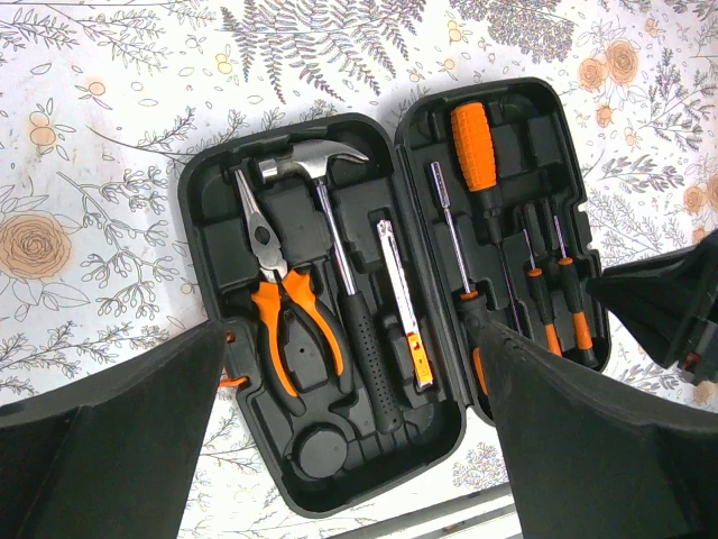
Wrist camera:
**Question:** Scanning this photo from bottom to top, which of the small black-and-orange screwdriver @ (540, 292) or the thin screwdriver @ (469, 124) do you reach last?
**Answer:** The thin screwdriver.

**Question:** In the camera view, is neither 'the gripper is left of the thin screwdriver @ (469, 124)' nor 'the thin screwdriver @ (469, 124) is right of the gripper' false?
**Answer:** Yes.

